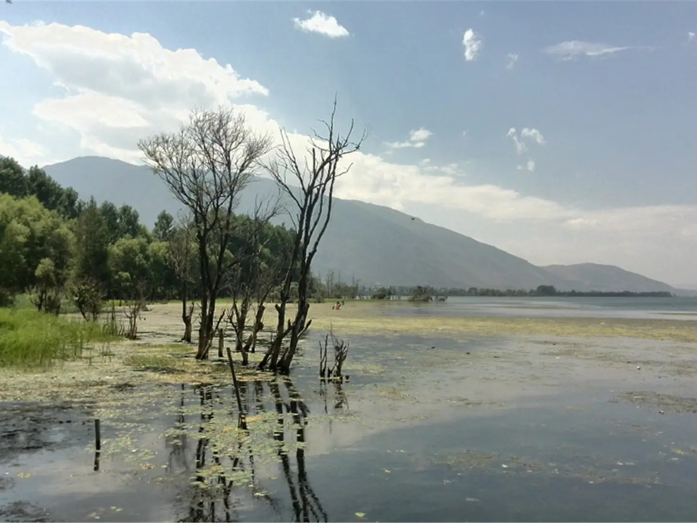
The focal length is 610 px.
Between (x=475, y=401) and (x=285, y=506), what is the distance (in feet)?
27.5

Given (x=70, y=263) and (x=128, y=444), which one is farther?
(x=70, y=263)

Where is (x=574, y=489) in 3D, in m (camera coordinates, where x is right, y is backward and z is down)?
(3.25, -8.72, 3.28)

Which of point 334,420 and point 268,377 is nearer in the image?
point 334,420

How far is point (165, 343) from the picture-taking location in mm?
27344

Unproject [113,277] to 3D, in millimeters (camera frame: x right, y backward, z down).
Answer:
(-28050, -72721, 1873)

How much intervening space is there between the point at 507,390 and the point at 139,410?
383 inches

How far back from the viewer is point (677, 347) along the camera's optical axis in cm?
2993

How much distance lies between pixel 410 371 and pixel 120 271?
210ft

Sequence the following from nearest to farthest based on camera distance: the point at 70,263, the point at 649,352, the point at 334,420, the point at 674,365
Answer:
1. the point at 334,420
2. the point at 674,365
3. the point at 649,352
4. the point at 70,263

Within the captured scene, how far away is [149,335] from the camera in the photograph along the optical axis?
31.9 metres

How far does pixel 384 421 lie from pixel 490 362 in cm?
1122

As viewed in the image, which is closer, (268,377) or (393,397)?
(393,397)

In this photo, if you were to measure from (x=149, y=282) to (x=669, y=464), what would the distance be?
75.2 meters

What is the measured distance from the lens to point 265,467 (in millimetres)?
9328

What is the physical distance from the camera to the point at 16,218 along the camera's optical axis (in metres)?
49.3

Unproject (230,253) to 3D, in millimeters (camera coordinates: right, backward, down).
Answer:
(-15166, -77836, -1095)

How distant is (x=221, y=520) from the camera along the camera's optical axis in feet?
23.6

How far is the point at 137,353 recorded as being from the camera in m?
23.1

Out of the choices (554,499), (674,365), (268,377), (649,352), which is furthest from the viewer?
(649,352)

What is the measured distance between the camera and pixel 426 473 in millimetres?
9299

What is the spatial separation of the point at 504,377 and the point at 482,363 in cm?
361

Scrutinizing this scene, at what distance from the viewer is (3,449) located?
9.88 meters
